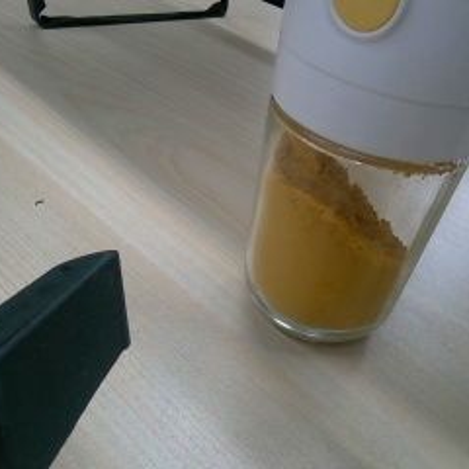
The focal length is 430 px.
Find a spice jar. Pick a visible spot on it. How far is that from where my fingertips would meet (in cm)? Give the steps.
Where the fingertips would meet: pixel (323, 267), depth ≈ 11.2 cm
Spice jar: pixel (395, 67), depth ≈ 8.0 cm
Forward = object depth - fingertip depth = 8.0 - 11.2 = -3.2 cm
Right of the fingertips ≈ 1.1 cm
Down from the fingertips ≈ -4.0 cm
Distance = √(forward² + right² + down²) = √((-3.2)² + 1.1² + (-4.0)²) = 5.2 cm
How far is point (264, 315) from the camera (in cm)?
14.9
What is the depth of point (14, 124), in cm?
20.5
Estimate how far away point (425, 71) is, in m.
0.080
